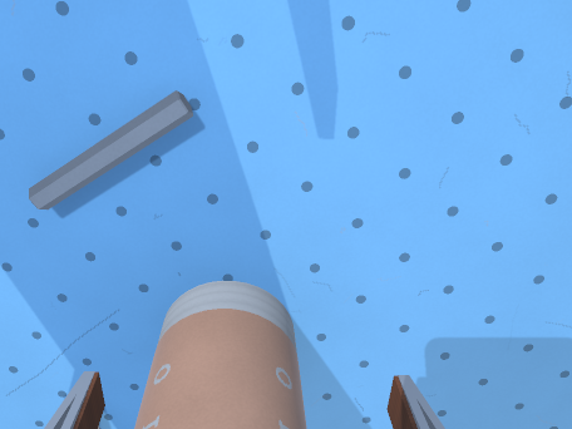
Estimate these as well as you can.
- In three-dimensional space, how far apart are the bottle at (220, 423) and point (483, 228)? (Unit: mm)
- 95 mm
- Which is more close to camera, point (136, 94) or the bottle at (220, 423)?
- The bottle at (220, 423)
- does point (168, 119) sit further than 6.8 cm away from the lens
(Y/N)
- Y
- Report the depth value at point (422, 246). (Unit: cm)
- 14.7 cm
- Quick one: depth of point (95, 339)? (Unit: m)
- 0.154 m
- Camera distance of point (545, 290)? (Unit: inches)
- 6.2 in
